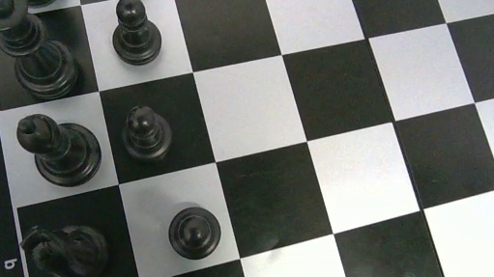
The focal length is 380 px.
Measured in 3D, the distance from the small black pawn at pixel column 195, row 228 to the board at pixel column 333, row 83 is 3 inches.
The camera is separated from the board at pixel column 333, row 83 by 5 inches.
